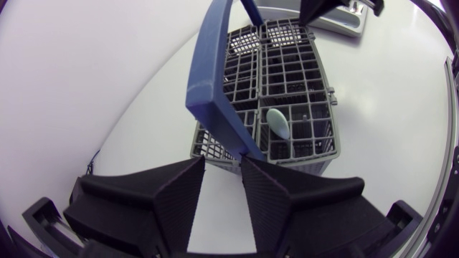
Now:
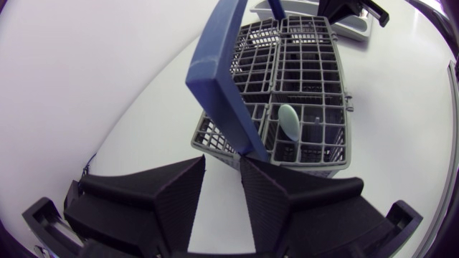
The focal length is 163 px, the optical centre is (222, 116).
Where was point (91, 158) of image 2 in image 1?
[95, 155]
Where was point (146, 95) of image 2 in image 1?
[146, 94]
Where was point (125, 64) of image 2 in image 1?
[124, 64]
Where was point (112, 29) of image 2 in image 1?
[110, 31]
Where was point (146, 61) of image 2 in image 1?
[145, 60]
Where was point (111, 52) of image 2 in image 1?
[110, 54]
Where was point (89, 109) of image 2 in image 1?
[91, 109]
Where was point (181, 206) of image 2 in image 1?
on the gripper
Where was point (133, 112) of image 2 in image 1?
[134, 111]
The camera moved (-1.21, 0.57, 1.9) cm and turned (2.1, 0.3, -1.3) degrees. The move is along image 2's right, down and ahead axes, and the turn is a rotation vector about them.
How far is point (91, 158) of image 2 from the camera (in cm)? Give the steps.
Same point in image 1: (95, 155)
Lens distortion: too large to triangulate
Estimated depth: about 55.1 cm
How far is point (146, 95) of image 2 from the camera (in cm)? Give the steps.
Same point in image 1: (146, 94)
Lens distortion: too large to triangulate
Estimated depth: about 54.1 cm
